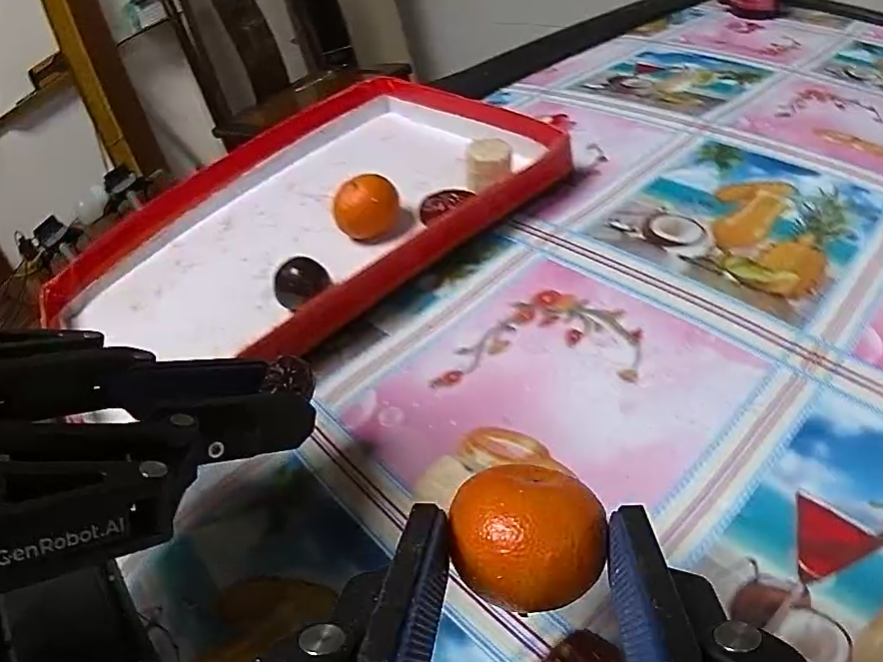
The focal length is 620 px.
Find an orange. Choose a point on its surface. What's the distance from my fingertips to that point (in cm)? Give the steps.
Where the fingertips would meet: at (528, 533), depth: about 12.9 cm
Orange: at (526, 526), depth: about 11.3 cm
Ahead = object depth - fingertip depth = 11.3 - 12.9 = -1.6 cm
Right of the fingertips: about 0.0 cm
Down from the fingertips: about -0.6 cm
Total distance = sqrt(ahead^2 + right^2 + down^2) = sqrt((-1.6)^2 + 0.0^2 + (-0.6)^2) = 1.7 cm
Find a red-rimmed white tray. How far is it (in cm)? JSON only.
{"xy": [183, 279], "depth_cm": 33.4}
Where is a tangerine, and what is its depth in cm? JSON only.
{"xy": [366, 207], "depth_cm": 30.9}
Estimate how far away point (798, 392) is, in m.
0.215
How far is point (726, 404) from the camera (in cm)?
21.7
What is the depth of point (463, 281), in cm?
29.7
